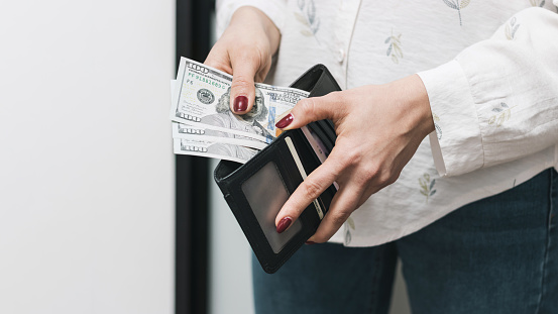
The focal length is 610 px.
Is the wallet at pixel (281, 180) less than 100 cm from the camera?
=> Yes.
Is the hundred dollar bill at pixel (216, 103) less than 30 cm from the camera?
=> No.
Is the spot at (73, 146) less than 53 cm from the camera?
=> No.
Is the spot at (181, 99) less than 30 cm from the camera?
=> No.
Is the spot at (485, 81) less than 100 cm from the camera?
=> Yes.
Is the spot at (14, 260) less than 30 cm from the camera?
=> No.
